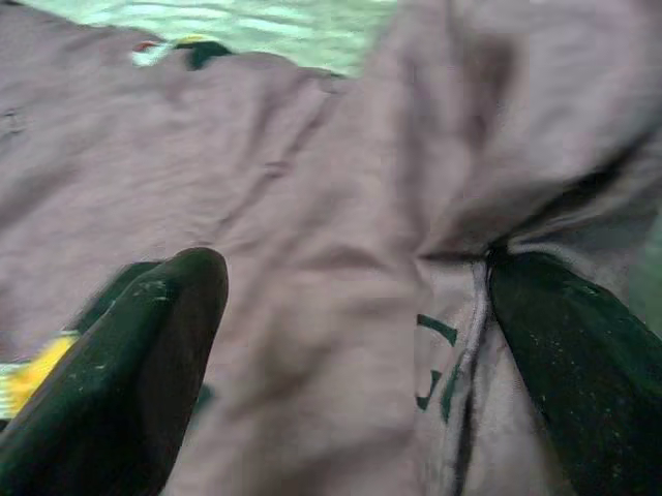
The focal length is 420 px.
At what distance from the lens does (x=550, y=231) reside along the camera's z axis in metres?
0.09

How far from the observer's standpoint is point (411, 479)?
0.356 ft

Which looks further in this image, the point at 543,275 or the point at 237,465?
the point at 237,465

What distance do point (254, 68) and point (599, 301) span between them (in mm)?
251

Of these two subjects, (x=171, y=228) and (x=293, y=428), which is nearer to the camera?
(x=293, y=428)

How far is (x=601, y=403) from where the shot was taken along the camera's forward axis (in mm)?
62

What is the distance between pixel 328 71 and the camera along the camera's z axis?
29.1 cm

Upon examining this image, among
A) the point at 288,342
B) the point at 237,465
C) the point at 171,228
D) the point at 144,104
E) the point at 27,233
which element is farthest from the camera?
the point at 144,104

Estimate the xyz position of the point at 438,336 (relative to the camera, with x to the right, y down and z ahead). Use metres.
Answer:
(0.028, 0.024, 0.112)

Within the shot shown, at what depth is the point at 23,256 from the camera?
222 millimetres

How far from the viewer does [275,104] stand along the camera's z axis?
9.04 inches

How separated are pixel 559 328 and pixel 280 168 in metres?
0.15

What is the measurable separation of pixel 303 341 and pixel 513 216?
84mm

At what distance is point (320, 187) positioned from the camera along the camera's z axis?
0.18m

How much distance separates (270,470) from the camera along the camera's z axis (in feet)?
0.40

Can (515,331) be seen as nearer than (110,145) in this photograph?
Yes

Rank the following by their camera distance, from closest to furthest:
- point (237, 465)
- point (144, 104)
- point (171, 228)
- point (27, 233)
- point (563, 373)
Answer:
point (563, 373) → point (237, 465) → point (171, 228) → point (27, 233) → point (144, 104)

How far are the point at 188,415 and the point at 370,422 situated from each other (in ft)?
0.21

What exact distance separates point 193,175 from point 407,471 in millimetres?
171

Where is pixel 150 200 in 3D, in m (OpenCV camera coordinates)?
(-0.096, -0.024, 0.219)

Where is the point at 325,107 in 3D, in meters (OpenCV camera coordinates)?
(-0.005, -0.075, 0.225)

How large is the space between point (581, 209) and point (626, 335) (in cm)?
3.3

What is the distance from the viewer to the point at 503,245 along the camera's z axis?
0.305 feet
